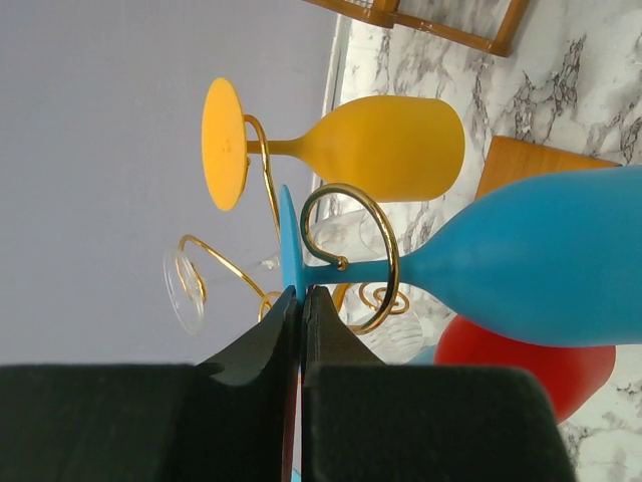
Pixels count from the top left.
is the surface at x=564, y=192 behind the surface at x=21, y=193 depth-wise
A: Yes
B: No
B
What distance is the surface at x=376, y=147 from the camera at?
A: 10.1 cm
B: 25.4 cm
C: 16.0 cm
B
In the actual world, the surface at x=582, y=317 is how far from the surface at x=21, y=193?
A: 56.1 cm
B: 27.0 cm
A
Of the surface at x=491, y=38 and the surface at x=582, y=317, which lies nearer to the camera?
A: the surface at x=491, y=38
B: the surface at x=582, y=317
B
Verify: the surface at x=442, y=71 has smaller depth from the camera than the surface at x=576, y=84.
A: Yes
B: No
B
